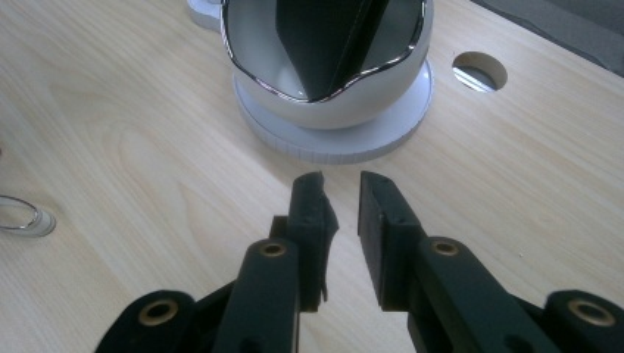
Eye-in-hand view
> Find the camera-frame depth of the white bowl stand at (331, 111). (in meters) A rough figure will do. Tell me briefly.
Depth: 0.19 meters.
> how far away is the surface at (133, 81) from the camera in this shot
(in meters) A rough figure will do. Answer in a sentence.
The surface at (133, 81) sits about 0.28 meters away.
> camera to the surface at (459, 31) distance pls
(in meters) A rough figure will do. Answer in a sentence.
I'd estimate 0.32 meters.
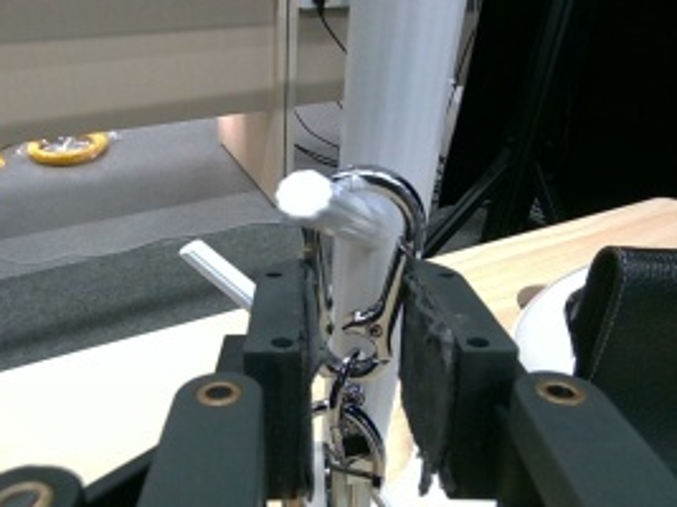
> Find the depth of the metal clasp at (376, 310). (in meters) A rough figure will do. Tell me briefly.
Depth: 0.09 meters.
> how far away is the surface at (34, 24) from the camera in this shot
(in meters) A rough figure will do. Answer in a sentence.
The surface at (34, 24) sits about 1.23 meters away.
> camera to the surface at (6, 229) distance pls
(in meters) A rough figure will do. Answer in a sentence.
I'd estimate 1.57 meters.
